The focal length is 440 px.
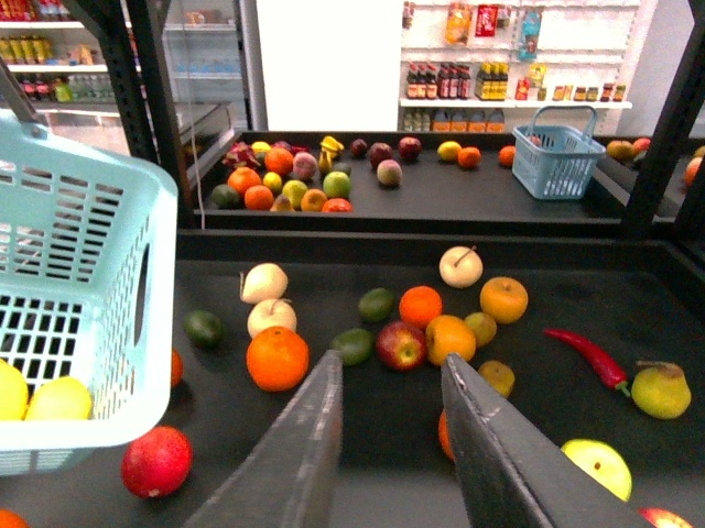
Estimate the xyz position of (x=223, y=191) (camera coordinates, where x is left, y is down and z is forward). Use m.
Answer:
(0.373, -0.223, 1.261)

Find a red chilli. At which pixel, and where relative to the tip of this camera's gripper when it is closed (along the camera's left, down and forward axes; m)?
(590,354), offset (-0.390, 0.121, 0.627)

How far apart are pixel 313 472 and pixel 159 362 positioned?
298 millimetres

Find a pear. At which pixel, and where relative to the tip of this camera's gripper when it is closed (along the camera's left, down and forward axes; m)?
[661, 391], offset (-0.429, 0.150, 0.515)

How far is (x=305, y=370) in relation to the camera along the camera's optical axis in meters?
0.69

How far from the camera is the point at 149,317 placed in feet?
1.15

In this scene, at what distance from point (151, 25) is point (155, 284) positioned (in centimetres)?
69.1

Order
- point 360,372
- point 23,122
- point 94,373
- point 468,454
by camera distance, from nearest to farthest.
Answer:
point 468,454
point 23,122
point 94,373
point 360,372

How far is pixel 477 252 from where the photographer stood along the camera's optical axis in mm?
977

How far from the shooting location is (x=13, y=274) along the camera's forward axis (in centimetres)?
48.3

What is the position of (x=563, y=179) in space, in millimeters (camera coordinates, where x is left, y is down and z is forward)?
(-630, -268, 1305)

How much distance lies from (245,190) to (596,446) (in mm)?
1085

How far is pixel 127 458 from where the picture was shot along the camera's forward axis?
517 millimetres

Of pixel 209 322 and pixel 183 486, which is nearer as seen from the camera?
pixel 183 486

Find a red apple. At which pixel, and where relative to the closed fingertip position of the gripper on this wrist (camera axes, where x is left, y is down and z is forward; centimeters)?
[402,345], offset (-7.2, 10.0, 59.8)

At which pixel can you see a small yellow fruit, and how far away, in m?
(449,150), 1.591 m

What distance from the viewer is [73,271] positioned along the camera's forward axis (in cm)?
50.3

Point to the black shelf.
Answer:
[364,451]

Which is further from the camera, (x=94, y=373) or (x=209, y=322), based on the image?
(x=209, y=322)

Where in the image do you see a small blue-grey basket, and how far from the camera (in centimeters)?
[559, 160], 126.9 centimeters

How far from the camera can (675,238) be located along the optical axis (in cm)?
101.5

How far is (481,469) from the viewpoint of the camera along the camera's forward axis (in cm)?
7.6

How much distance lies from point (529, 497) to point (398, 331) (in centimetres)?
65.8
